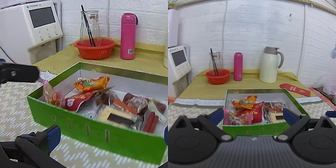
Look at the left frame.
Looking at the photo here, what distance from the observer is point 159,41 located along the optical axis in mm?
669

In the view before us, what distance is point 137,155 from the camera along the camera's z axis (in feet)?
0.791

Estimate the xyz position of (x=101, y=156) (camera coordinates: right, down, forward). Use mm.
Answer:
(28, 126, 268)

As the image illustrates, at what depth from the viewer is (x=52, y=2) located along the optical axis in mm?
854

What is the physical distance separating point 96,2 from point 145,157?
0.743 m

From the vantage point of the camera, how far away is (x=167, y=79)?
36.4cm

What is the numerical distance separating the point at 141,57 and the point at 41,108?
0.542 m

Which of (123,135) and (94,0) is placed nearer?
(123,135)

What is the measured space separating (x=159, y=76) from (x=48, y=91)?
0.860ft

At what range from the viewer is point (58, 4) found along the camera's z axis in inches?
34.08

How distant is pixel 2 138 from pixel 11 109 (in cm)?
11.0

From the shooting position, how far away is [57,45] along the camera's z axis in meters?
0.987

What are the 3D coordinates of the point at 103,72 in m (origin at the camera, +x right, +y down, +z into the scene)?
(0.054, -0.032, 0.457)

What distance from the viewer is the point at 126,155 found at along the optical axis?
0.833ft

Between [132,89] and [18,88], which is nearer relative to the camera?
[132,89]

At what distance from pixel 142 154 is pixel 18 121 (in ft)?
0.940

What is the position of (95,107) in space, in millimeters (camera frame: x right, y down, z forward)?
(23, 51, 350)

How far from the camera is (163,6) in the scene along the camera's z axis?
1.940 ft

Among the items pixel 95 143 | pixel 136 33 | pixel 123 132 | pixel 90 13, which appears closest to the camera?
pixel 123 132

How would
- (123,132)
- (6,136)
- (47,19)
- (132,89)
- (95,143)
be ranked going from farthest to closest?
(47,19) → (132,89) → (6,136) → (95,143) → (123,132)

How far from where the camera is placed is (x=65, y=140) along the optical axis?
308 mm

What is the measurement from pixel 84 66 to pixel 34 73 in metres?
0.308

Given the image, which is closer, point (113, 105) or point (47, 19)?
point (113, 105)
